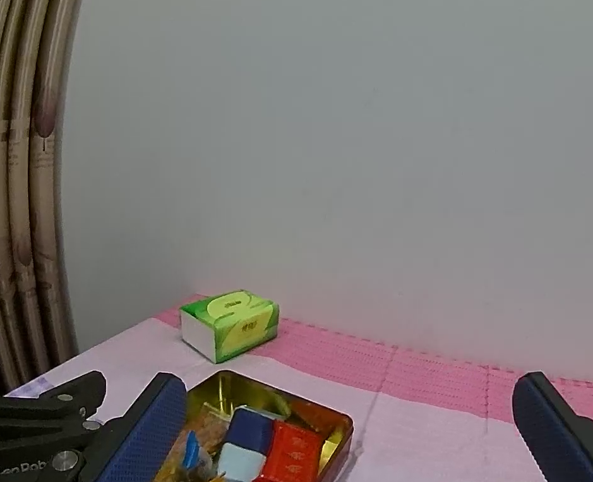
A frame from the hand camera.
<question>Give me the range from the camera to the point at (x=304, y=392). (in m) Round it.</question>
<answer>0.49 m, roughly.</answer>
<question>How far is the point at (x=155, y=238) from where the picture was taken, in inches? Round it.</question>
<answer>32 in, roughly.</answer>
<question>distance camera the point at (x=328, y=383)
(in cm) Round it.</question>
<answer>Roughly 51 cm from the viewpoint.</answer>
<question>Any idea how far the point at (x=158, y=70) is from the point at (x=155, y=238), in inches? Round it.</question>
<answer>Looks like 14 in.</answer>
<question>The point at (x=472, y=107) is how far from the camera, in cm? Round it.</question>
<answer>51 cm, roughly.</answer>
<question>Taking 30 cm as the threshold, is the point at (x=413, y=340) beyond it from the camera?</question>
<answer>Yes</answer>
